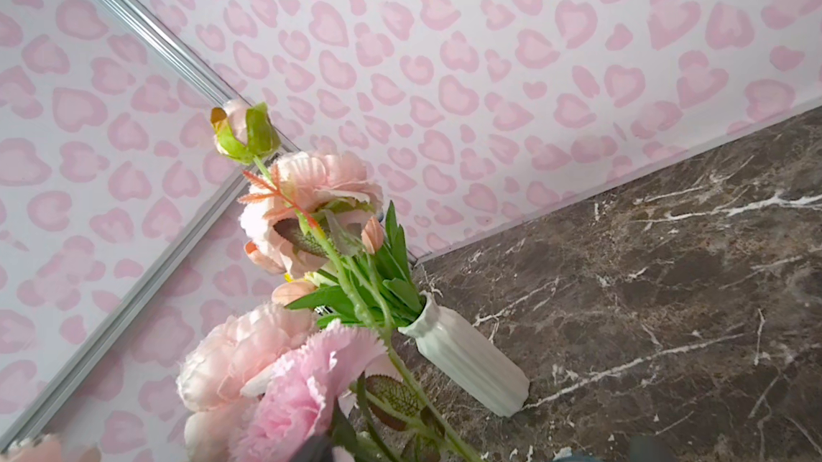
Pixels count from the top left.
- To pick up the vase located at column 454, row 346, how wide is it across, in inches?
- 2.3 inches.
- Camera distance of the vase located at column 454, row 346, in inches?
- 21.7 inches.
